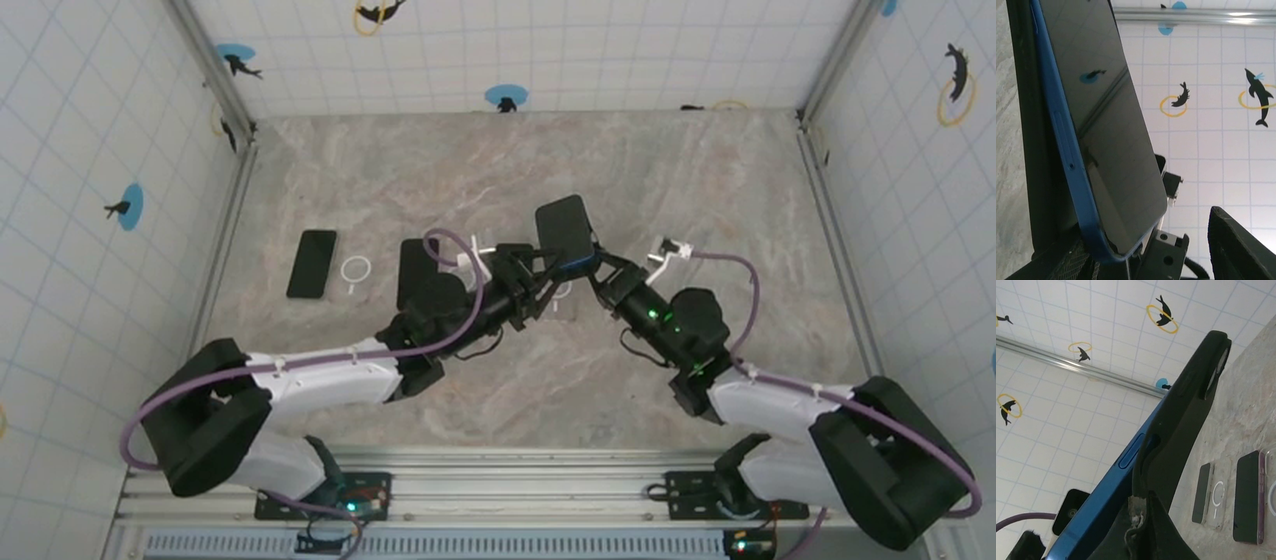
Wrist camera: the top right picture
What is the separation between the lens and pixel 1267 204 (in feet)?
2.04

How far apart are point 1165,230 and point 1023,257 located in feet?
1.16

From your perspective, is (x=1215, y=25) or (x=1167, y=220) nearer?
(x=1167, y=220)

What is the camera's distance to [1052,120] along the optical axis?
7.8cm

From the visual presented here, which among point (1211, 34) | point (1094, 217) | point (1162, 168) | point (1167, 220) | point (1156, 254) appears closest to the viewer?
point (1094, 217)

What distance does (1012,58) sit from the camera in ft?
1.27

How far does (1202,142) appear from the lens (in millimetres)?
661

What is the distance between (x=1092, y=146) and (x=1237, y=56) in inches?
29.17

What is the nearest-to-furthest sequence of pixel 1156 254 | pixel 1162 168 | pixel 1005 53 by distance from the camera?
pixel 1156 254 → pixel 1162 168 → pixel 1005 53

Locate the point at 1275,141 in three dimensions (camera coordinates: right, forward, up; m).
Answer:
(0.412, 0.645, -0.004)

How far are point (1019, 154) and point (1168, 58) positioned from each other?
0.51 meters

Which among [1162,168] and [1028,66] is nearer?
[1028,66]

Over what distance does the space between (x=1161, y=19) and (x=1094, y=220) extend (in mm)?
755

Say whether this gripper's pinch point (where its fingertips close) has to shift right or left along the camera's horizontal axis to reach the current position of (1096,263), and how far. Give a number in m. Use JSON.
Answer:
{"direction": "left", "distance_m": 0.023}

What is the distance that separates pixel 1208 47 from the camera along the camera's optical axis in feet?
2.31

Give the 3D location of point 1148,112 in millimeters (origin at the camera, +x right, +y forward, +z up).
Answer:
(37, 685, 81)

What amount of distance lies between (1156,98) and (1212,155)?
238mm

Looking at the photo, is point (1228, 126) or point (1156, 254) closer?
point (1156, 254)

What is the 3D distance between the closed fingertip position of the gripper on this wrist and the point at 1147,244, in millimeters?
76

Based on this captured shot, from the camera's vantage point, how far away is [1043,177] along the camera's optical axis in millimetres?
82

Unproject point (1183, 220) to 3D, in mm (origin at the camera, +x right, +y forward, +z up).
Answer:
(135, 631, -225)

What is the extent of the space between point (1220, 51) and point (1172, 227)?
55.1cm

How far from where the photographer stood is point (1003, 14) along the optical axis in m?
0.36

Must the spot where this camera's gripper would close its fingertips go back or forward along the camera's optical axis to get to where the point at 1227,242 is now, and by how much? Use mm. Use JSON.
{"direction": "back", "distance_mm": 24}

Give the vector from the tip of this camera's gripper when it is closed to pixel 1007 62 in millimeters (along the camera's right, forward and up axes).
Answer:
(-212, 281, 156)

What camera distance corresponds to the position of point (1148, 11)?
70.4cm

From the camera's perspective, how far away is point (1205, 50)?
0.70m
